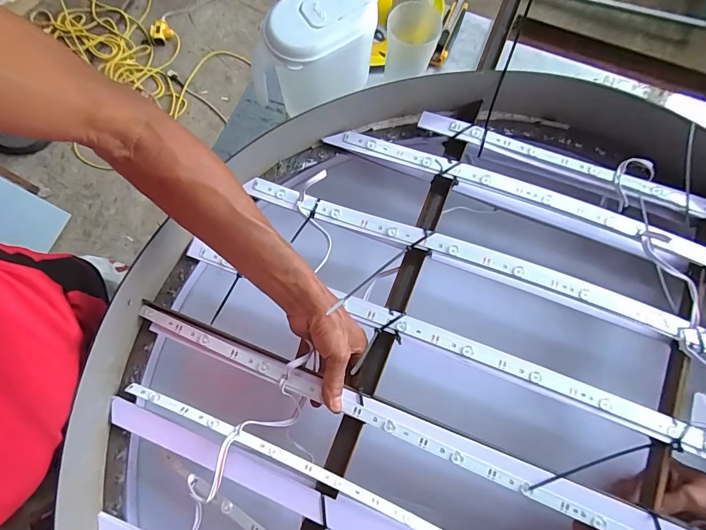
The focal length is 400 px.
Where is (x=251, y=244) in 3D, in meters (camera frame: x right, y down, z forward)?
(-0.101, -0.021, 0.393)

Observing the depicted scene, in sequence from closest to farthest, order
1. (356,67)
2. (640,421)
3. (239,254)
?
(239,254), (640,421), (356,67)

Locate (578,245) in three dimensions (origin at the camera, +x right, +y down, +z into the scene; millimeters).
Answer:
(308, -27, 559)

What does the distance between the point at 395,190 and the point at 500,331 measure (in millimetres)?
265

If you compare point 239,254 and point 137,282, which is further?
point 137,282

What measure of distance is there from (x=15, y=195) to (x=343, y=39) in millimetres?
1258

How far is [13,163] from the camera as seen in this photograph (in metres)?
1.378

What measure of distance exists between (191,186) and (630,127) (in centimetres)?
53.9

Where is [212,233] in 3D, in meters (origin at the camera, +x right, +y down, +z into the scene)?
(-0.138, -0.031, 0.388)

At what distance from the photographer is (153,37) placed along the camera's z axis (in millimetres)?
1513

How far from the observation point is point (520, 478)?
0.424 meters

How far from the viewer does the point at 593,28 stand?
1722mm

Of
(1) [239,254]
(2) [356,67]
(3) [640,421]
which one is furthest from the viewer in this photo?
(2) [356,67]

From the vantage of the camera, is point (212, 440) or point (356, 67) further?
point (356, 67)

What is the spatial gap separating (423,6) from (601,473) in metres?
0.641

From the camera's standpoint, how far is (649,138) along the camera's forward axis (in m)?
0.520

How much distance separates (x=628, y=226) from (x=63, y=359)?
64.1cm

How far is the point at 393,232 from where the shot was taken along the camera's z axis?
499 mm

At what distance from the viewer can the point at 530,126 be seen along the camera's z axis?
573mm

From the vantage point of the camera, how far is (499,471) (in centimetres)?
42.7

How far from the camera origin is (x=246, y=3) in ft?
5.085
